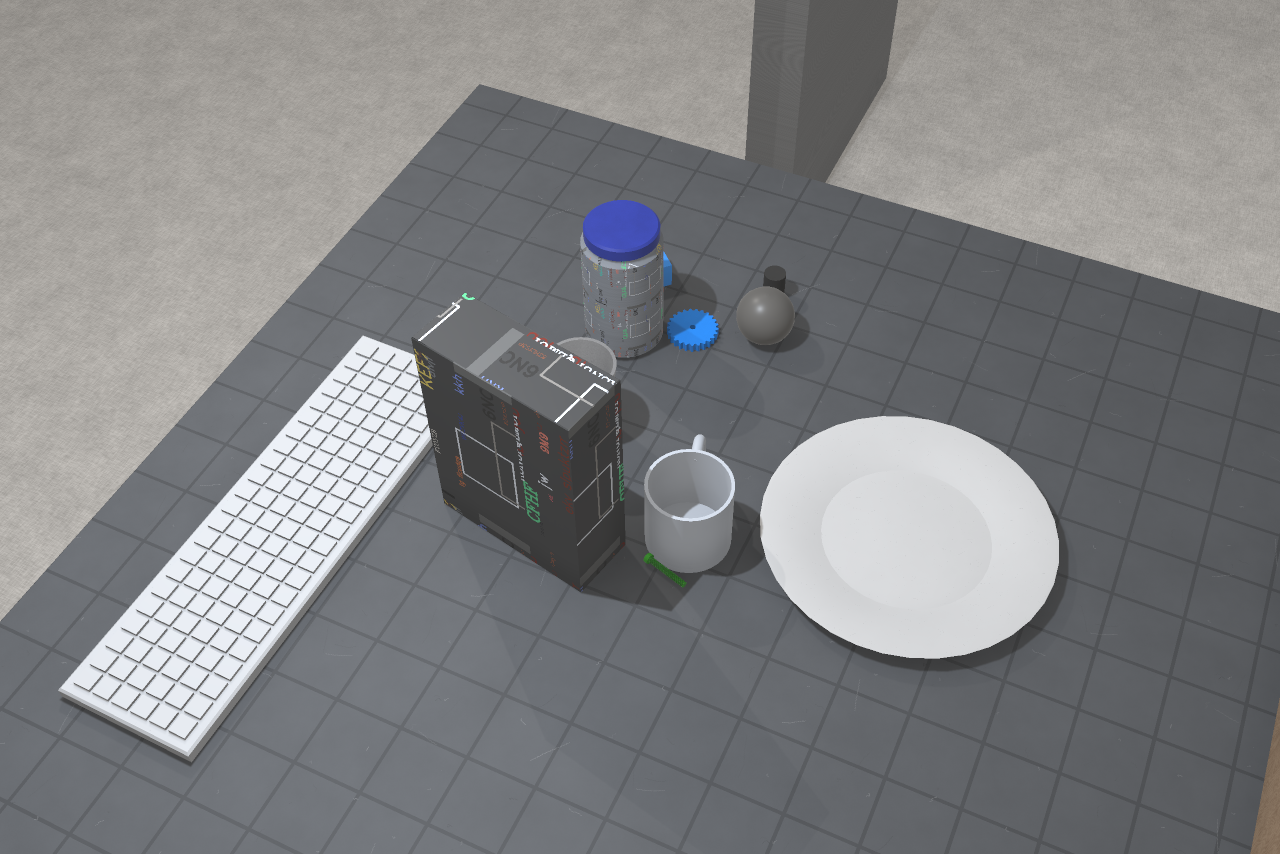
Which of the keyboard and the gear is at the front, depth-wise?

The keyboard.

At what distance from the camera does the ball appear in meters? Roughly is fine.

Its depth is about 1.3 meters.

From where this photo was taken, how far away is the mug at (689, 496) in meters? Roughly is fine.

Depth: 1.2 meters.

